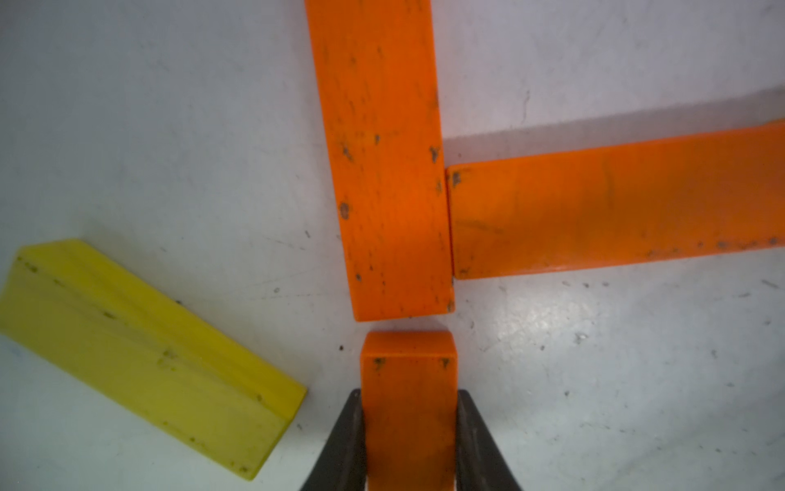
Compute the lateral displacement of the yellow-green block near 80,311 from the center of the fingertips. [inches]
Roughly 3.5 in left.
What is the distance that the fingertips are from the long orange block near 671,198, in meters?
0.093 m.
